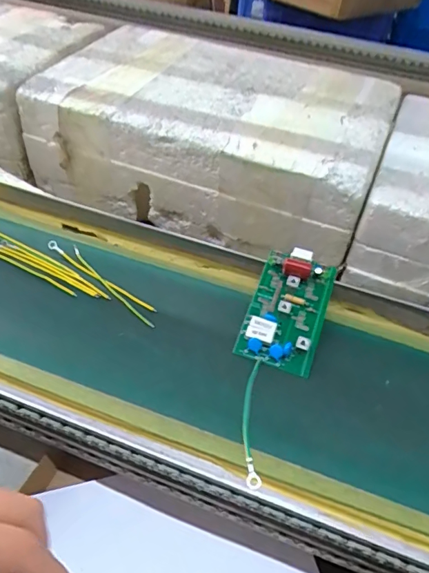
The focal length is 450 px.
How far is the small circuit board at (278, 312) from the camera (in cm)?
39.8
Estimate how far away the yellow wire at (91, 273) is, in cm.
43.1
